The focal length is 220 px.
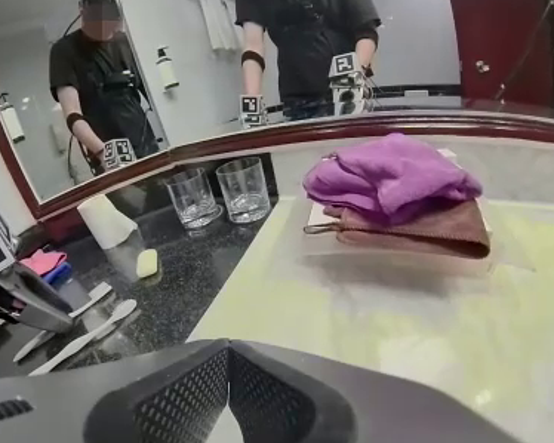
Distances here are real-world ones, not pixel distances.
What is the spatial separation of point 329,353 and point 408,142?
0.820 ft

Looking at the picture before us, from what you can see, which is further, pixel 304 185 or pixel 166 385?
pixel 304 185

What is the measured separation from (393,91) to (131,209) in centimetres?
252.9

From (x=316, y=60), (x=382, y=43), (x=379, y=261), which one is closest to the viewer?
(x=379, y=261)

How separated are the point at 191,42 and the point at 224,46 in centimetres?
24.3

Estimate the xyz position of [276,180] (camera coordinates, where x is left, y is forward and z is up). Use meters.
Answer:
(0.000, 0.414, 0.077)

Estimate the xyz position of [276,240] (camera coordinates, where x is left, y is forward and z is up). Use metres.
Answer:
(0.001, 0.318, -0.027)

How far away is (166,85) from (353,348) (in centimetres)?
96.2

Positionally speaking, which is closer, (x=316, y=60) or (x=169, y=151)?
(x=169, y=151)

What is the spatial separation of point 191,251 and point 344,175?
24.3cm

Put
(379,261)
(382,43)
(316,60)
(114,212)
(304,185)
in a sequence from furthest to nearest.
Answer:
(382,43), (316,60), (114,212), (304,185), (379,261)

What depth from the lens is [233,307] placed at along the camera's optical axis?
0.23 meters

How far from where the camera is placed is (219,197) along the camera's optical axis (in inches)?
18.83

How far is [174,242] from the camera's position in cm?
35.9

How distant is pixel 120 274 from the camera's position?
11.67 inches

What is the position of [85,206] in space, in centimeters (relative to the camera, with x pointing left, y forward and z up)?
(37.0, 33.4, 3.1)

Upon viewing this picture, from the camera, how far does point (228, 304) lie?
0.23 metres

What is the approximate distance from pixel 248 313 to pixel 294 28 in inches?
37.34

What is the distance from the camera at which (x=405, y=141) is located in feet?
0.86

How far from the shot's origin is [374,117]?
0.31 m

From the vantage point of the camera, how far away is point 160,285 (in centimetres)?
26.7

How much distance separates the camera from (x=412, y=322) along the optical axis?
183mm

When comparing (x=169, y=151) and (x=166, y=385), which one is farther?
(x=169, y=151)
